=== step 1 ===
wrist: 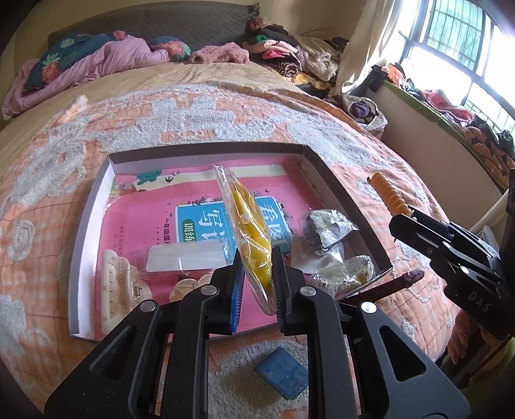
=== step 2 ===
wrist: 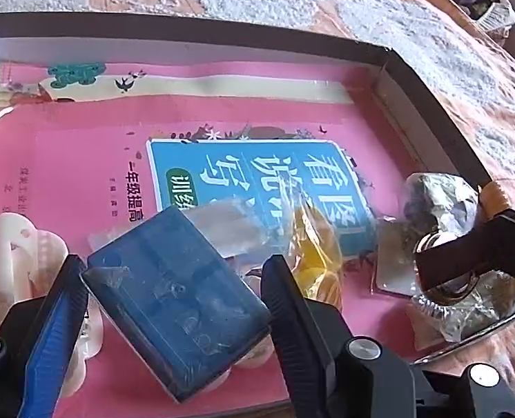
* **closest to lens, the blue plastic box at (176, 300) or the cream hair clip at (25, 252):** the blue plastic box
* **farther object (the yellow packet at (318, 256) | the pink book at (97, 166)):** the pink book
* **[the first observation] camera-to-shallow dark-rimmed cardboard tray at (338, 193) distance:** 25 cm
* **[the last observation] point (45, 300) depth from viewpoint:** 9 cm
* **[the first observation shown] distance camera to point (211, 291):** 8 cm
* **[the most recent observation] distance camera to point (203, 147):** 23 cm
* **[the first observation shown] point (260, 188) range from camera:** 26 cm
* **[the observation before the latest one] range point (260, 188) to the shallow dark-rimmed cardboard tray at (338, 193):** 10 cm
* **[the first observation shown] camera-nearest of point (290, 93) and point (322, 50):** point (290, 93)
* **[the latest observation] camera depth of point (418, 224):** 21 cm
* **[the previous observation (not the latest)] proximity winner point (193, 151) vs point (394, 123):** point (193, 151)
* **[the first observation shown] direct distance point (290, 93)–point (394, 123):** 130 cm
